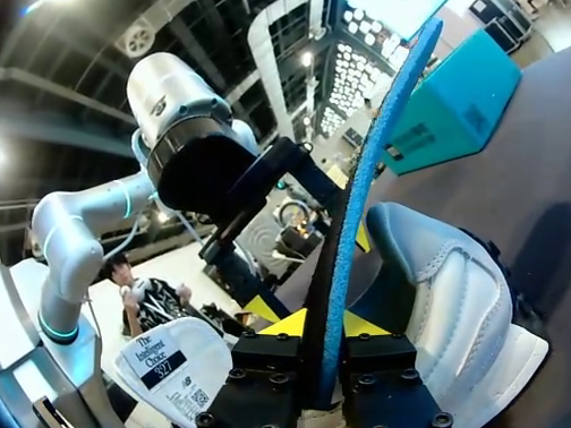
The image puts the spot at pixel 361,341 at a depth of 0.076 m.
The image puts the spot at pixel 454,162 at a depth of 0.333 m.
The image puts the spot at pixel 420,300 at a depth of 0.071 m.
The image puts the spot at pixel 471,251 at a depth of 0.075 m.
